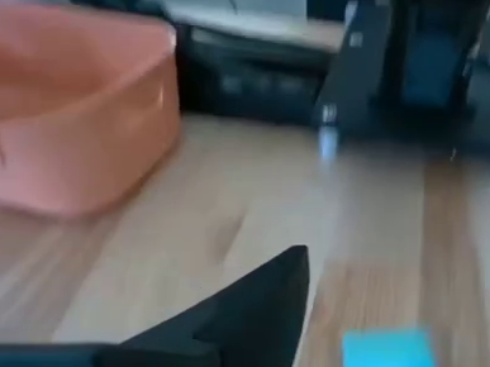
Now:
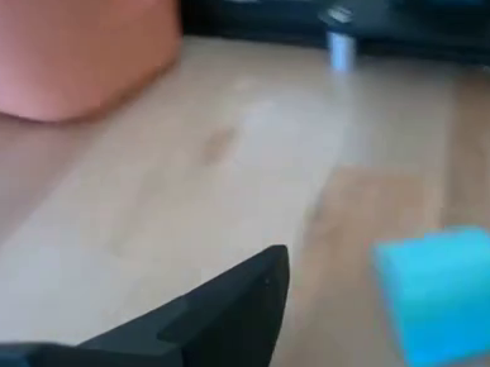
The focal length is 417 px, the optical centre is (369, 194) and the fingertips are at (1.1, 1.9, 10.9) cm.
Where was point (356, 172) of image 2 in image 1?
[345, 266]
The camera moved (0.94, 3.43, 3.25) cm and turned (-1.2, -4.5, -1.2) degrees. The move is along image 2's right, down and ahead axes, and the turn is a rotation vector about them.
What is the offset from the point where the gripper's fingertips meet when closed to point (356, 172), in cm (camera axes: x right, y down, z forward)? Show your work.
Same point in image 1: (345, 266)
Lens distortion: small
Without the rotation = (345, 266) rotated by (1.2, 4.5, 1.2) degrees = (376, 257)
Disparity in y = 257 - 172 = 85 px
Pixels from centre = 257 - 194 = 63 px
Depth = (focal length · move down - pixels from centre · move ahead) / disparity = (417 · 3.43 - 63 · 3.25) / 85 = (1430.31 - 204.75) / 85 = 1225.56 / 85 = 14.4 cm
Right of the camera = (x - centre x) · depth / focal length = (356 - 369) · 14.4 / 417 = -0.4 cm
Down from the camera = (y - centre y) · depth / focal length = (172 - 194) · 14.4 / 417 = -0.8 cm
Offset = (right, down, depth) - fingertips = (-0.4, -0.8, 14.4) - (1.1, 1.9, 10.9) = (-1.5, -2.7, 3.5) cm
Would closing now pinch that exact spot? no
